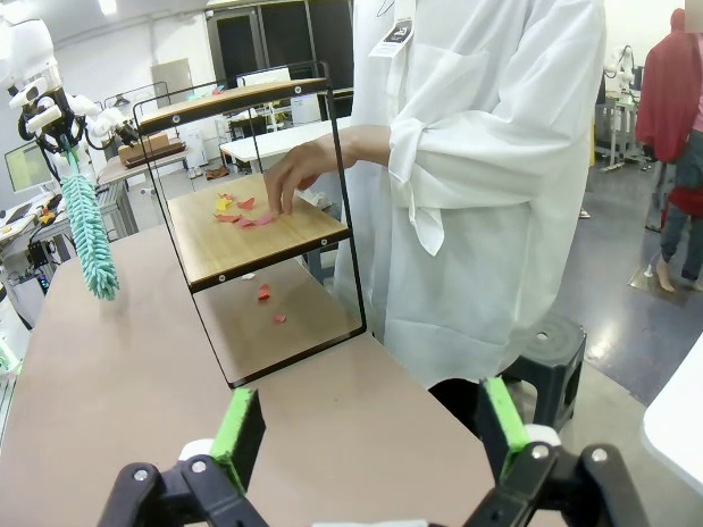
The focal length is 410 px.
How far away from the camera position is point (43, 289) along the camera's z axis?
6.970 ft

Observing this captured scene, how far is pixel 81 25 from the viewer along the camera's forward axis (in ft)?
13.392

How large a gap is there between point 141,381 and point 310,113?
18.250 ft

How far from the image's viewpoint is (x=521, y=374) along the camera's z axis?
3.561ft

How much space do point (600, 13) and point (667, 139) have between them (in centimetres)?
160.8

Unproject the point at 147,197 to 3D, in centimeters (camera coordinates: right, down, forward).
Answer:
(-208.9, -69.0, 380.1)

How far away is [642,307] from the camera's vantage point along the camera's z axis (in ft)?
5.408

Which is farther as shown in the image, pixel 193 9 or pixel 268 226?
pixel 193 9

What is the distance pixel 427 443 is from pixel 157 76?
6.255 metres

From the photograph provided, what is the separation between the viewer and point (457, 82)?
1.451ft

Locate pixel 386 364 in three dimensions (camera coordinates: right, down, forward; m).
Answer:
(0.046, 0.130, 0.517)

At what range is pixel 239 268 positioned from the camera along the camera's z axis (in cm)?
45.5

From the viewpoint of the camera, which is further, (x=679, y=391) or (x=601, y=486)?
(x=679, y=391)

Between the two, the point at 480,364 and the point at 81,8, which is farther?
the point at 81,8

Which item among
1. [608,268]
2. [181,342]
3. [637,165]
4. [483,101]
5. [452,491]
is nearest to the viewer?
[452,491]

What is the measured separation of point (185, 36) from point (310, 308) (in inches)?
237.86

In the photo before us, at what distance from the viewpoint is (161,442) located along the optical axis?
0.428 meters

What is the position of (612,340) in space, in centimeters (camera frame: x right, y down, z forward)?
(114.5, 32.8, 151.9)

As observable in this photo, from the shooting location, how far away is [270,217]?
0.581 meters

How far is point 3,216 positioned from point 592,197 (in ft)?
15.392

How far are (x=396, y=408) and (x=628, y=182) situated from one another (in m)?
3.740

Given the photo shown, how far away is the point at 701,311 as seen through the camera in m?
1.499

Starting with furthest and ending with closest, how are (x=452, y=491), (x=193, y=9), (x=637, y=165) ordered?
(x=193, y=9)
(x=637, y=165)
(x=452, y=491)
